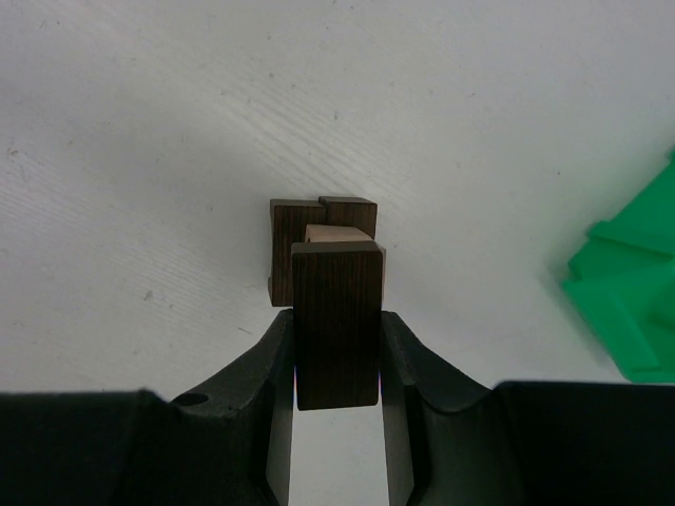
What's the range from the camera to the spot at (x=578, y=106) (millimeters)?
289 millimeters
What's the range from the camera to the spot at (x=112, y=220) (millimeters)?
234 millimeters
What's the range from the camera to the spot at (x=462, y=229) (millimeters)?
290 millimeters
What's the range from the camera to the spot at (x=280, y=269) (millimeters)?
234 millimeters
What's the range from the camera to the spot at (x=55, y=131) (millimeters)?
219 millimeters
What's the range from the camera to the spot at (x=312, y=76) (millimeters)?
242 millimeters
